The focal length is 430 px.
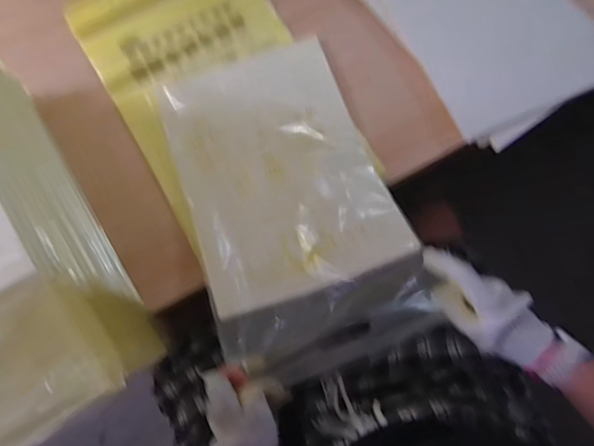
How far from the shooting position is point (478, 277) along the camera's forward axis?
1.497 feet

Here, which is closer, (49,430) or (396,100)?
(49,430)

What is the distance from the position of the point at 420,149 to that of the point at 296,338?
0.35 meters

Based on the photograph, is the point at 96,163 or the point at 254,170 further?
the point at 96,163

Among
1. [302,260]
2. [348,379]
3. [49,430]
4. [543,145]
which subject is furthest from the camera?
[543,145]

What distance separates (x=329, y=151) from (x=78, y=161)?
353 mm

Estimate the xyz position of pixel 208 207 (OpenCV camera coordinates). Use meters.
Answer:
(-0.116, -0.020, 0.567)

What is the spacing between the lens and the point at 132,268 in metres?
0.58

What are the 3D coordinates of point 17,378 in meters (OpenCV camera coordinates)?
(-0.186, 0.104, 0.289)

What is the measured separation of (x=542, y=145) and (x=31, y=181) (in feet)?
5.53

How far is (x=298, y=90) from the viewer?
24.92 inches

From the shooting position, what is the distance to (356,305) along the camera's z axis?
495mm

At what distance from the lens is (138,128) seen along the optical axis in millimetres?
643

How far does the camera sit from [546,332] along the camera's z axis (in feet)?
1.46

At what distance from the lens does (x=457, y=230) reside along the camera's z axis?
0.70m

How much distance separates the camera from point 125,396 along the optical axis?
134.4 cm

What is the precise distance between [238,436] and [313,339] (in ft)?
0.41

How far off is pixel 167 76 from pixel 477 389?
0.61m

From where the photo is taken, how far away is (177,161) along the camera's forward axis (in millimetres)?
596

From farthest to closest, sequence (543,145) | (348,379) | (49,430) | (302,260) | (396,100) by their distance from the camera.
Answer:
1. (543,145)
2. (396,100)
3. (348,379)
4. (302,260)
5. (49,430)

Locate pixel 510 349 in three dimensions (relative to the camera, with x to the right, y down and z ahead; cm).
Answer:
(22.1, 13.1, 45.0)

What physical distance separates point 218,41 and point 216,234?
0.33 meters
